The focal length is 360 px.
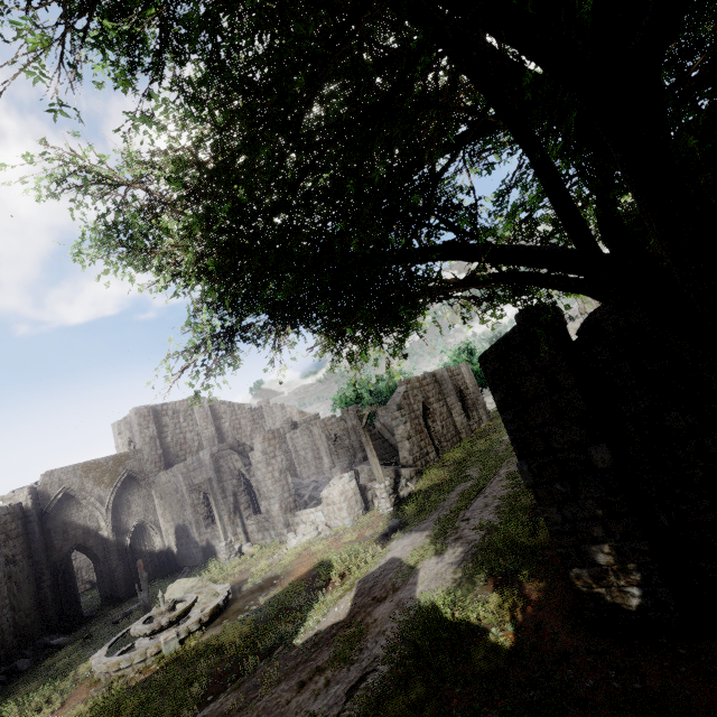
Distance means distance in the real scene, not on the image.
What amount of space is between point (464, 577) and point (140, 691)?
8.28 meters

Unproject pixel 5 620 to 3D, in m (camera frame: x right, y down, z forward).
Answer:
(-17.39, 12.87, 17.64)

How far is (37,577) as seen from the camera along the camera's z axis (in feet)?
70.8

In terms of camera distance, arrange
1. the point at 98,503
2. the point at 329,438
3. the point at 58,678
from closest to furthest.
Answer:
the point at 58,678 → the point at 98,503 → the point at 329,438

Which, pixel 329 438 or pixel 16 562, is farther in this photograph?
pixel 329 438

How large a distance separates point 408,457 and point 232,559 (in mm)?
11367

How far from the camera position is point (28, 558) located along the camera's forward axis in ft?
70.2

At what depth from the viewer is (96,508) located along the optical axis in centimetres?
2544

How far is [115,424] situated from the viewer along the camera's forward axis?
32.6 m

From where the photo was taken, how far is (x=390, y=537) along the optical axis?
13047 millimetres

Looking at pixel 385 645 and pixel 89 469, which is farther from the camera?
pixel 89 469

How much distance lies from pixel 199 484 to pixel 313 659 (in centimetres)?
1488

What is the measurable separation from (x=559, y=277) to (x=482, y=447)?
2031 cm

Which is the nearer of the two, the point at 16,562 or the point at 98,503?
the point at 16,562

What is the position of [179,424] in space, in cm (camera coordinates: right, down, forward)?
(-1615, 592, 3241)

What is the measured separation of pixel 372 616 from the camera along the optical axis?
8.23 metres

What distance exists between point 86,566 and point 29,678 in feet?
110

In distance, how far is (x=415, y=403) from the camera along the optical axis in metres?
24.6

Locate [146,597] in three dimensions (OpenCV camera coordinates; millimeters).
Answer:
(-9549, 10758, 16125)

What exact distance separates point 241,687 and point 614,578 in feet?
24.8

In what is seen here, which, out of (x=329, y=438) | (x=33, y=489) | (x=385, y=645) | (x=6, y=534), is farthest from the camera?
(x=329, y=438)

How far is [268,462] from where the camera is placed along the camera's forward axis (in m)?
19.8

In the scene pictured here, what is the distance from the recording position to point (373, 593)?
920 centimetres
